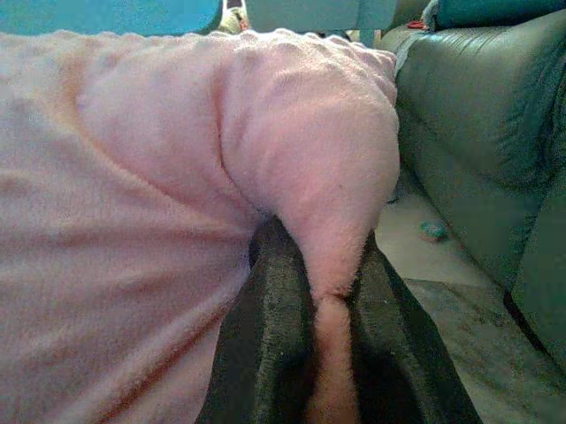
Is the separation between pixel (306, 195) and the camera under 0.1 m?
Yes
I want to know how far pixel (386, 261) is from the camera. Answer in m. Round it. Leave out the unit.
0.07
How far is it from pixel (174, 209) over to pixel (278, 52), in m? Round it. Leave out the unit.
0.05
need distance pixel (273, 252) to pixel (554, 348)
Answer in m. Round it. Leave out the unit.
0.58
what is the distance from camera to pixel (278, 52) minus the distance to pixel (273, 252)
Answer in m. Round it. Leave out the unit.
0.03
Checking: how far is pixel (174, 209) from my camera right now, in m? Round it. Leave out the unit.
0.10
